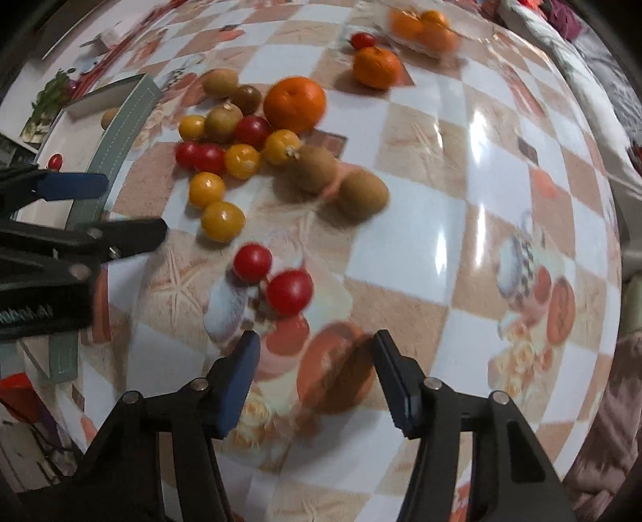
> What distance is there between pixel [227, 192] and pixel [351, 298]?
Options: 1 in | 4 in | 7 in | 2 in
4 in
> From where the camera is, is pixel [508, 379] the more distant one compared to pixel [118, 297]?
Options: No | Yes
No
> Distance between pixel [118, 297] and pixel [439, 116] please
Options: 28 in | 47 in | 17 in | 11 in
11 in
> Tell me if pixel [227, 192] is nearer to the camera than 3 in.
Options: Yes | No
No
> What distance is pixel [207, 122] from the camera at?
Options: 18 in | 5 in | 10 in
5 in
